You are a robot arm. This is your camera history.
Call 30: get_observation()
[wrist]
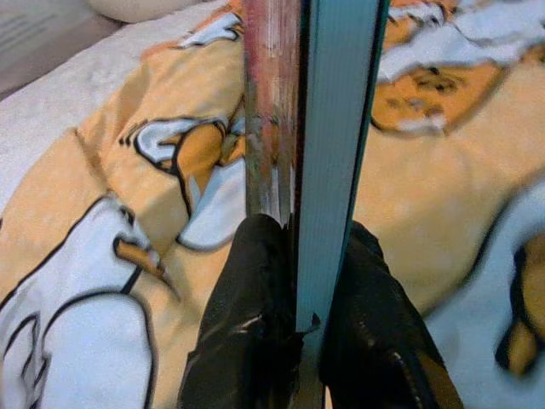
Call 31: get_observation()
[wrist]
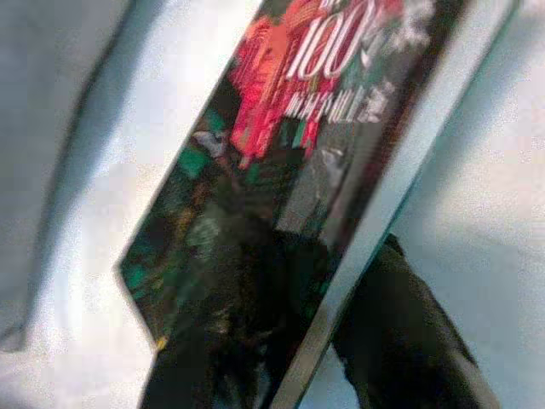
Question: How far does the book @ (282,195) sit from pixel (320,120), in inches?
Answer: Close to 0.9 inches.

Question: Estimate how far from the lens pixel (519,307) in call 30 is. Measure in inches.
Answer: Pixel (519,307) in call 30 sits about 7.0 inches away.

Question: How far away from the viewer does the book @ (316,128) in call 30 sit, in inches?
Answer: About 2.2 inches from the camera.

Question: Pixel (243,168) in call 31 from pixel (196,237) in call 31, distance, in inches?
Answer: They're about 1.4 inches apart.

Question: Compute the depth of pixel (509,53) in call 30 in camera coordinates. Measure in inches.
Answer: Somewhere near 13.5 inches.

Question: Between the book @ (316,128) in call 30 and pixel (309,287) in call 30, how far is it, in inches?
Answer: That's roughly 1.1 inches.

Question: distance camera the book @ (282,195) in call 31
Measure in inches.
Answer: 4.0 inches, roughly.

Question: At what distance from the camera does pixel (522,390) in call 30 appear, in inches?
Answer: I'd estimate 6.2 inches.

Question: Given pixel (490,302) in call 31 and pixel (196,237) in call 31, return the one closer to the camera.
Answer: Pixel (490,302) in call 31 is in front.

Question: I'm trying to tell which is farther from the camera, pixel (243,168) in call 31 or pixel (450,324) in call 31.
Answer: Pixel (243,168) in call 31 is deeper.

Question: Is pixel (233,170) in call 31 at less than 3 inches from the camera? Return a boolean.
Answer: False

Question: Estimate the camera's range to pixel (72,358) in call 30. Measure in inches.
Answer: It's 8.5 inches away.

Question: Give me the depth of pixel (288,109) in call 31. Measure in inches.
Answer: It's 4.6 inches away.

